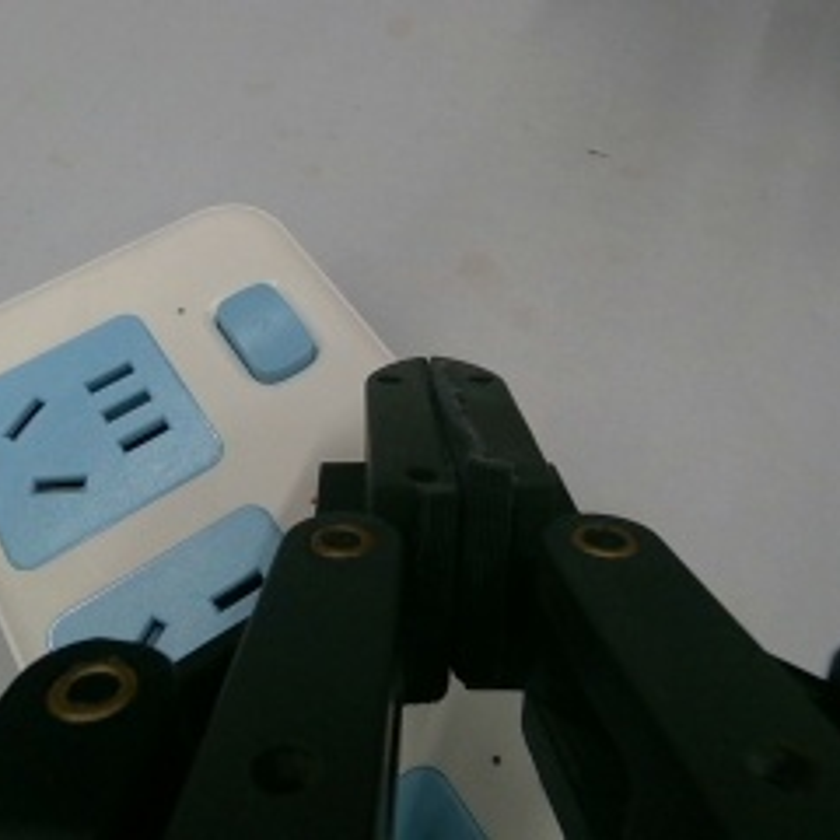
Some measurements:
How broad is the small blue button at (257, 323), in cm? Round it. 1 centimeter
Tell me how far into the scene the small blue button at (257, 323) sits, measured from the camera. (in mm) 123 millimeters
